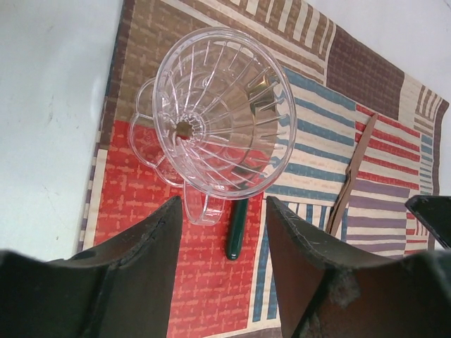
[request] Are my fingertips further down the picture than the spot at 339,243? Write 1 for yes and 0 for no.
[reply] 0
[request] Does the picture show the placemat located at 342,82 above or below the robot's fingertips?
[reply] above
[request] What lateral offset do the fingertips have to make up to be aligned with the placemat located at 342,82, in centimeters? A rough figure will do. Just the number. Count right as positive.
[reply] 16
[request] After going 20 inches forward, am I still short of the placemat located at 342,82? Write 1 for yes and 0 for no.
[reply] 0
